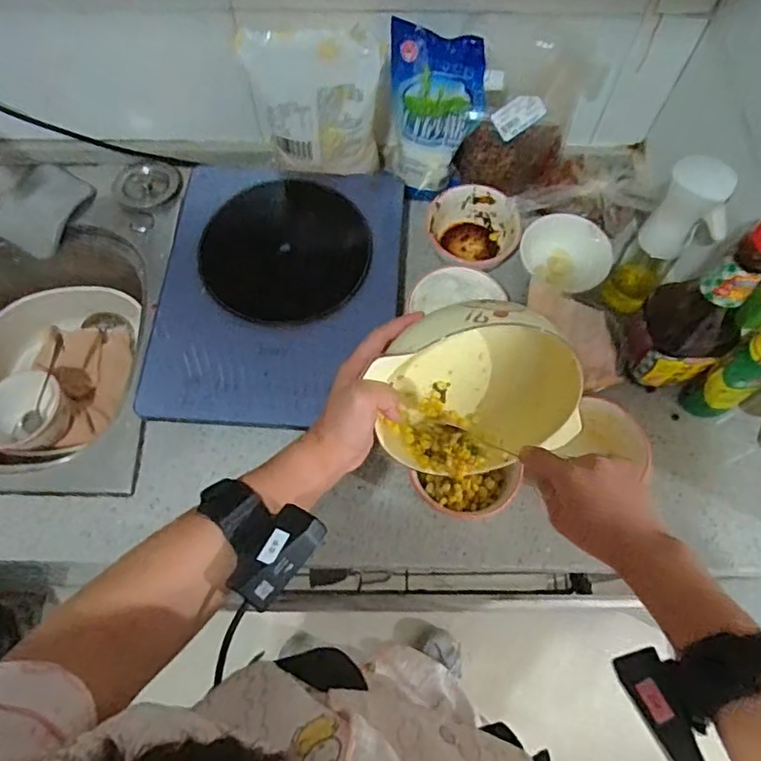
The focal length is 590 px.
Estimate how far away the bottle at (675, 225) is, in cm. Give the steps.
Edges: (721, 160), (628, 314)
Actual span: about 19.9 cm
Span in the image = sqrt((721 - 628)^2 + (314 - 160)^2) = 180 px
Distance from the camera = focal length * actual span / span in the image = 590 * 19.9 / 180 = 65.2 cm
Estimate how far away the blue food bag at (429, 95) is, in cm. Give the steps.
Edges: (432, 31), (424, 194)
Actual span: about 19.8 cm
Span in the image = sqrt((432 - 424)^2 + (194 - 31)^2) = 163 px
Distance from the camera = focal length * actual span / span in the image = 590 * 19.8 / 163 = 71.7 cm
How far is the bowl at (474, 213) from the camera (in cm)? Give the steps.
Edges: (427, 227), (522, 227)
Actual span: about 12.3 cm
Span in the image = 522 - 427 = 95 px
Distance from the camera = focal length * actual span / span in the image = 590 * 12.3 / 95 = 76.4 cm
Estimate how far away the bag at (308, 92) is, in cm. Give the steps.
Edges: (237, 58), (381, 58)
Actual span: about 16.8 cm
Span in the image = 381 - 237 = 144 px
Distance from the camera = focal length * actual span / span in the image = 590 * 16.8 / 144 = 68.8 cm
